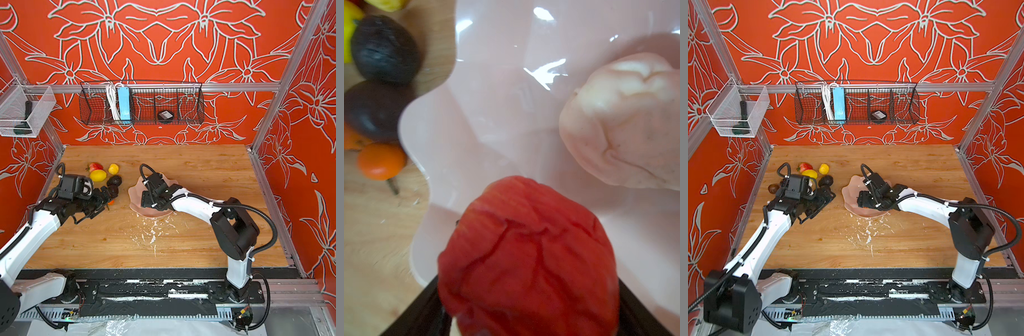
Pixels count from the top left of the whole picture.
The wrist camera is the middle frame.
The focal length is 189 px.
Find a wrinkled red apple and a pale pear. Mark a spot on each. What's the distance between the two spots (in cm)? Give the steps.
Wrinkled red apple: at (525, 255), depth ≈ 6.2 cm
Pale pear: at (641, 124), depth ≈ 8.5 cm
Offset across the image ≈ 6.9 cm
Depth offset = 8.5 − 6.2 = 2.3 cm
Distance = √(offset across the image² + depth offset²) = √(6.9² + 2.3²) = 7.3 cm
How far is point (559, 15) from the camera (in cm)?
12.5
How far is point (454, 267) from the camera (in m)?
0.063
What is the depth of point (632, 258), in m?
0.131
